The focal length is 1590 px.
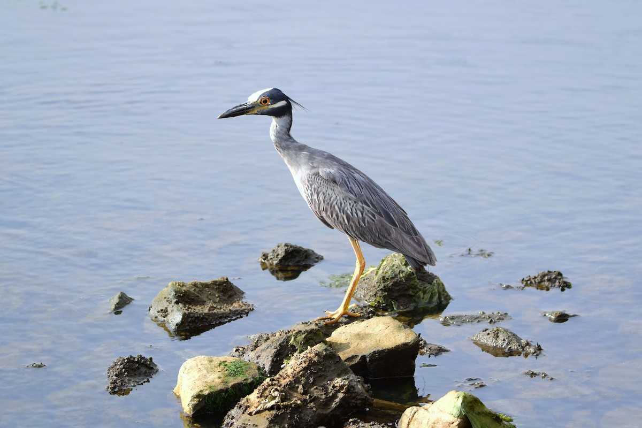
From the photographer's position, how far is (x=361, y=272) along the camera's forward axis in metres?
17.9

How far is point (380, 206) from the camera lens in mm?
17562

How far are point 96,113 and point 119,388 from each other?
690 inches

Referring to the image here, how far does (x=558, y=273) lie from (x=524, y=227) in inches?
132

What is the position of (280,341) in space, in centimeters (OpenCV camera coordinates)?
(-39, 120, 1499)

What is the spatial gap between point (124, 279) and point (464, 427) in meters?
7.86

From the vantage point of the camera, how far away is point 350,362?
1482cm

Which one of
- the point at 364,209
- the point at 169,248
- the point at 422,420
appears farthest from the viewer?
the point at 169,248

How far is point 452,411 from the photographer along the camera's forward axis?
12.3 meters

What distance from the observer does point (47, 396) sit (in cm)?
1428

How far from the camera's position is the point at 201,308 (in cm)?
1725

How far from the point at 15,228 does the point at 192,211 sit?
2.85 m

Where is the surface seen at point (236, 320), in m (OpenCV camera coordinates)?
(-0.93, 1.16, 17.44)

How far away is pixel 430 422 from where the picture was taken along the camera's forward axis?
496 inches

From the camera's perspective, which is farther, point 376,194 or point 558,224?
point 558,224

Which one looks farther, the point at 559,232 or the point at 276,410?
the point at 559,232

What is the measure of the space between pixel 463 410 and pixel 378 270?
667 cm

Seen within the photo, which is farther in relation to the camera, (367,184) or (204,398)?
(367,184)

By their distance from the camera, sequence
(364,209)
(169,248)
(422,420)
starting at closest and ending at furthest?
(422,420) → (364,209) → (169,248)

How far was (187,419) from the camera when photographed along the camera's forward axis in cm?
1367

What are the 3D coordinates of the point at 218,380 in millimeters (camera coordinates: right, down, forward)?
(-890, 1441, 13750)

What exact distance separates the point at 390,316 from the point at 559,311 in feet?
6.92

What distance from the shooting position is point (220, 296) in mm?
17812
